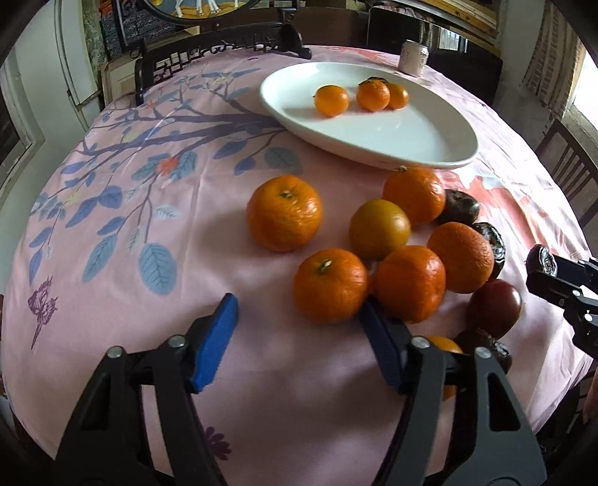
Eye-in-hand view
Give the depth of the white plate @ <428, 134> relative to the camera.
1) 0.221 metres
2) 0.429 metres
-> 1
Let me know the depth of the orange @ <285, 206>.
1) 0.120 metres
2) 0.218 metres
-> 1
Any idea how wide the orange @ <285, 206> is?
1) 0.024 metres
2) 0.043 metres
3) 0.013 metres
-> 2
